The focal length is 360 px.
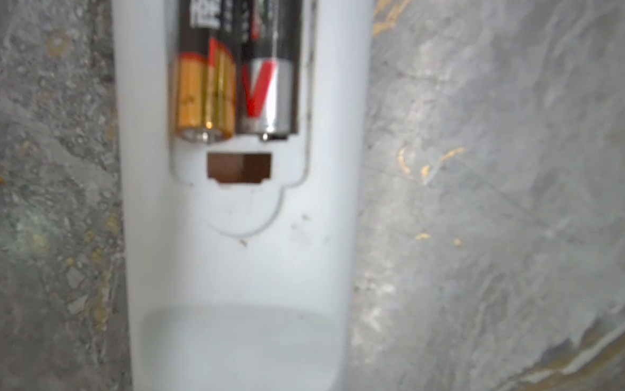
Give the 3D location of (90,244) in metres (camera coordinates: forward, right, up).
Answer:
(0.080, -0.056, -0.011)

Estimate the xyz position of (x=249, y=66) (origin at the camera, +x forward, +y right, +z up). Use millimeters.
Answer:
(64, -12, 21)

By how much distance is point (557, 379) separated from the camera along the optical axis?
103 mm

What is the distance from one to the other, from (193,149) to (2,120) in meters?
0.054

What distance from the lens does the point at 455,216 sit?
94 millimetres

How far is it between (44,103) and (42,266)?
0.038m

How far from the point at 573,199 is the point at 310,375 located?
0.072 m

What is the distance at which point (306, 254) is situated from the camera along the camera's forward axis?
6.9cm

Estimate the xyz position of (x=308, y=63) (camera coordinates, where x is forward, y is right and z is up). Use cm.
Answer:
(6.6, -0.1, 2.2)

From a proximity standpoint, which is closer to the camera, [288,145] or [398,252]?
[288,145]

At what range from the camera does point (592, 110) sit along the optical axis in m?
0.096

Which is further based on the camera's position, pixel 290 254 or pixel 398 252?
pixel 398 252

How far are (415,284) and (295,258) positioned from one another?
3.9 cm

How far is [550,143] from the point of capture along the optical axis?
0.095 meters

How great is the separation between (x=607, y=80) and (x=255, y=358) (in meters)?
0.094

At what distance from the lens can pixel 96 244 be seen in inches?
3.16

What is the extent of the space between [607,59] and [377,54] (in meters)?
0.048

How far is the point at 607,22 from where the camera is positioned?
0.094m

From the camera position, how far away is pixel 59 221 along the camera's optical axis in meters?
0.078

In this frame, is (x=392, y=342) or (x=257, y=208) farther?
(x=392, y=342)

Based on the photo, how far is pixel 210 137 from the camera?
61 mm
